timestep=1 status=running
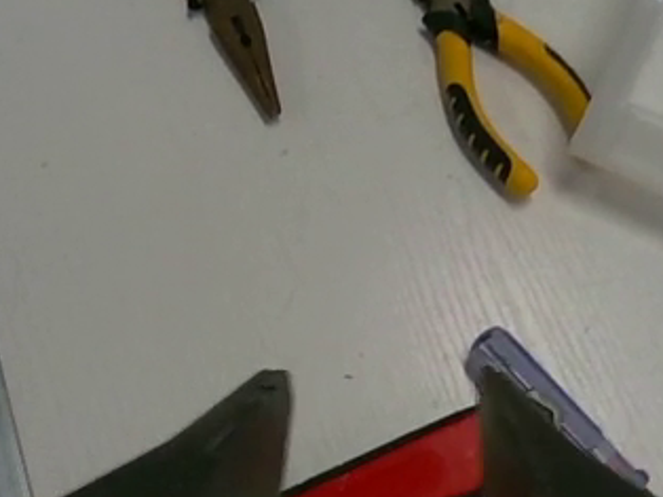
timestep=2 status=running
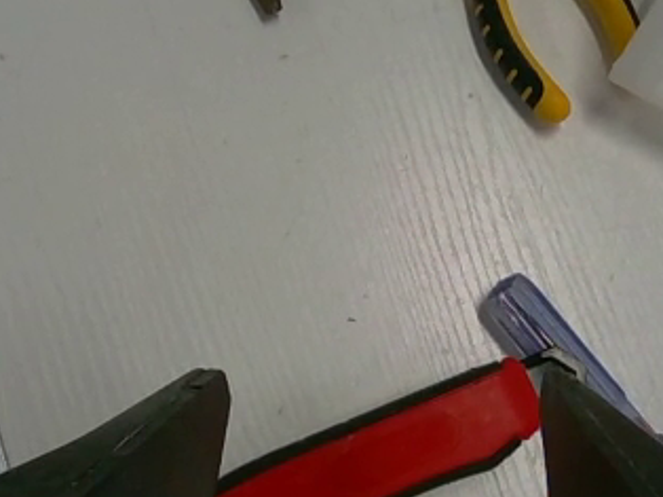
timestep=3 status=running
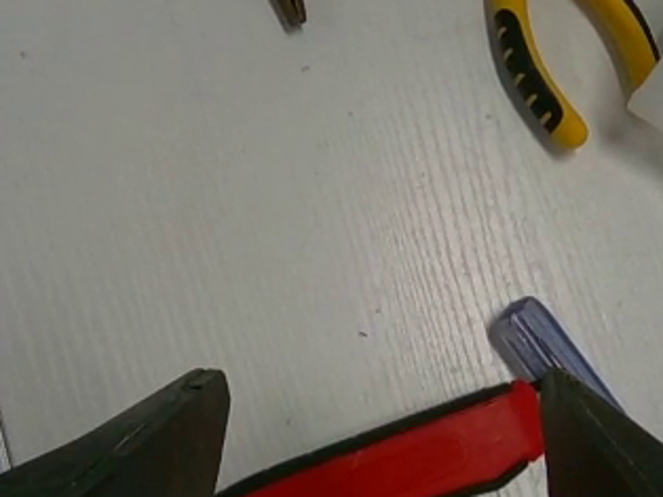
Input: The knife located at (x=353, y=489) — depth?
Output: approximately 10 in
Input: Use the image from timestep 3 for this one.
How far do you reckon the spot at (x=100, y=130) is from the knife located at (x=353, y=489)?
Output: approximately 6 in
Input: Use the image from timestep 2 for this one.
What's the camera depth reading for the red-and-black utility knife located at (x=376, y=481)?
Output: approximately 10 in
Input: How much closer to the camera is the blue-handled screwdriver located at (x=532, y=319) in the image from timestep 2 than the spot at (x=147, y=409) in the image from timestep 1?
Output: 2 in
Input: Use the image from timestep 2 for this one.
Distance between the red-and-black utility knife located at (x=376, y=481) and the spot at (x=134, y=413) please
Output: approximately 6 in
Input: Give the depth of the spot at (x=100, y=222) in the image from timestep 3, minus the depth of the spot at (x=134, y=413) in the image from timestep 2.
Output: 7 in
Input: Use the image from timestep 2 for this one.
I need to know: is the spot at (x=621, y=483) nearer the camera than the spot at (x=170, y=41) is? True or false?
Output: true
